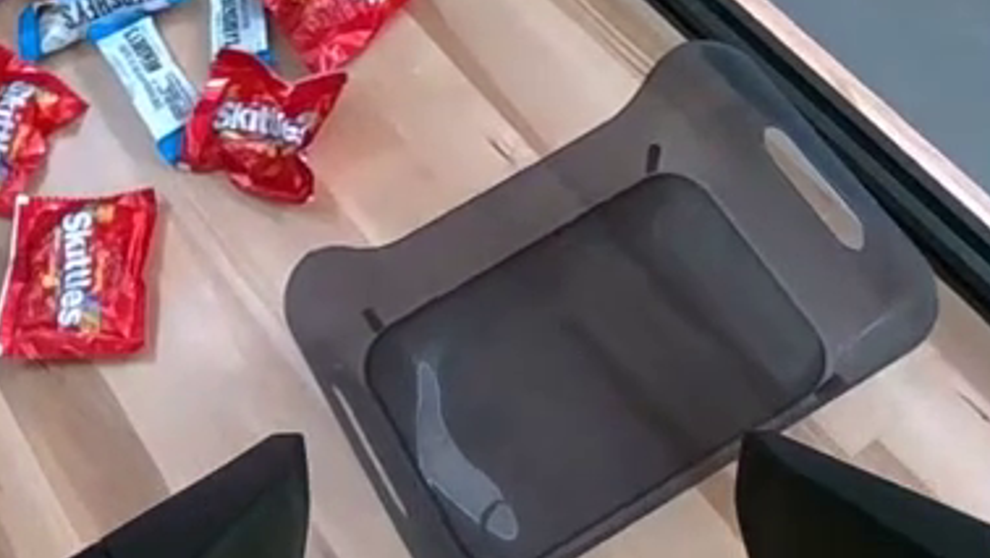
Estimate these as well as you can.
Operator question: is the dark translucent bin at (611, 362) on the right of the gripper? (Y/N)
Y
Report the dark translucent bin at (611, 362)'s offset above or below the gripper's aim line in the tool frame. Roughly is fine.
It's 9 centimeters down in the gripper's frame.
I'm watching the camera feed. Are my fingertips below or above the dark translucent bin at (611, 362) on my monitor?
The fingertips appear below the dark translucent bin at (611, 362) in the photo.
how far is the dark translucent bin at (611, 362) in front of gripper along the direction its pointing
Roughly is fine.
Still 24 centimeters.
